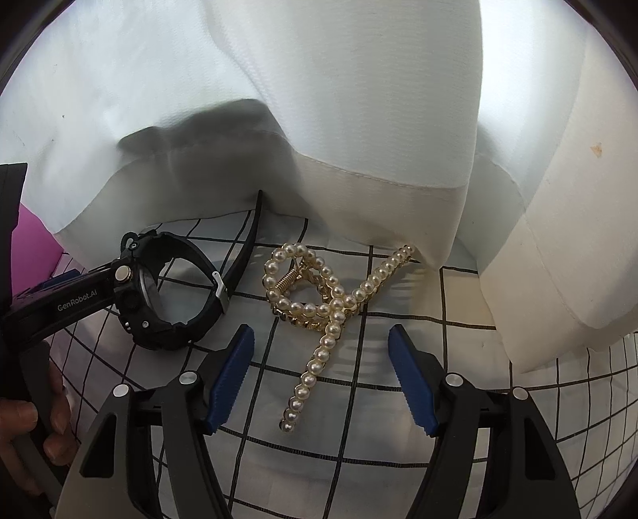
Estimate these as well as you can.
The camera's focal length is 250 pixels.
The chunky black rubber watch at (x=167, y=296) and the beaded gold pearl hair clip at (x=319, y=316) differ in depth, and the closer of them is the beaded gold pearl hair clip.
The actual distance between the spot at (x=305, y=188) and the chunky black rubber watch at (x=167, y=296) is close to 116 mm.
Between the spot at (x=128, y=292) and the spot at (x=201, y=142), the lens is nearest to the spot at (x=128, y=292).
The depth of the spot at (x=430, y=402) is 64 mm.
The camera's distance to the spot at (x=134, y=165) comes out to 140 mm.
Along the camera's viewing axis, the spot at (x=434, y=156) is 77 mm out.
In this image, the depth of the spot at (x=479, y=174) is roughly 115 mm.
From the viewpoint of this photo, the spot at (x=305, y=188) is 142 mm away.
